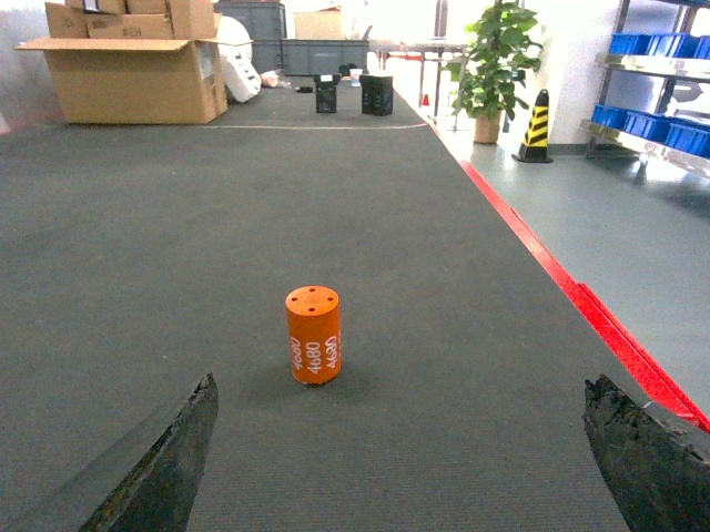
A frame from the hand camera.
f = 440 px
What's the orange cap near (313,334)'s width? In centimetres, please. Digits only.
4.4
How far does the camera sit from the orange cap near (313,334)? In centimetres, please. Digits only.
36.4
